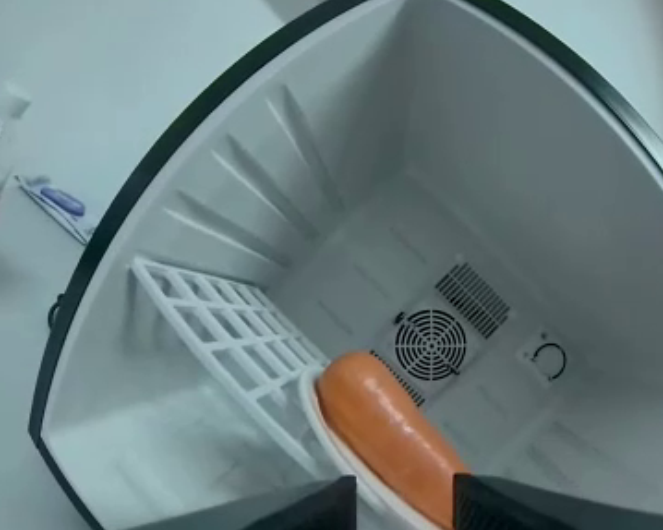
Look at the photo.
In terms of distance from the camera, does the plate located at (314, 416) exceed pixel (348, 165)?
No
